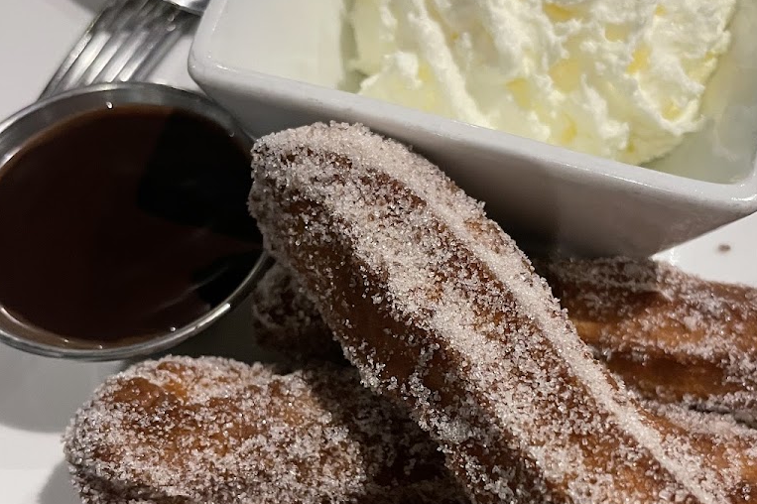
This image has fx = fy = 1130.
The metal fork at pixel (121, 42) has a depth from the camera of 24.3 cm.
